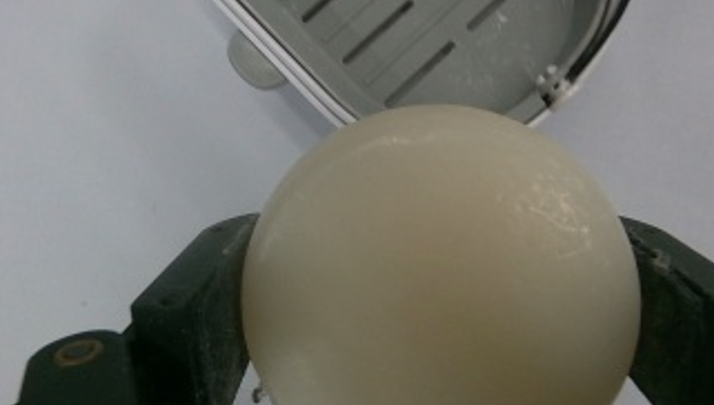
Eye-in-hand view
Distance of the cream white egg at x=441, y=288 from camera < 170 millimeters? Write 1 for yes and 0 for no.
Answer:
1
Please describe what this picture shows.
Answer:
A smooth, rounded cream-coloured object sits between two dark gripper fingers, with a slotted grey container with a white rim behind it on a pale surface.
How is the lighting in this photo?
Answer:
Rather dim and soft
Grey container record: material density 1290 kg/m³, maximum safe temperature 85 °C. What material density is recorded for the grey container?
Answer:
1290 kg/m³
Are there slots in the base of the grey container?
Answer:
Yes, several slots
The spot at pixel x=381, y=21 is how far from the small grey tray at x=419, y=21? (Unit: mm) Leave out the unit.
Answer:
10
